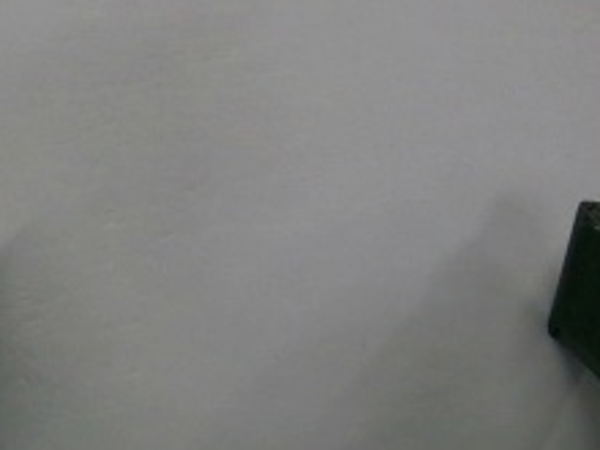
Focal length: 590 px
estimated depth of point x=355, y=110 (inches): 4.6
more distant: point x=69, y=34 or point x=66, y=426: point x=69, y=34
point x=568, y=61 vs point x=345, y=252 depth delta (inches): 1.0
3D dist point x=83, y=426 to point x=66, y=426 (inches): 0.1
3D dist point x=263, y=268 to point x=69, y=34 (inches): 2.5
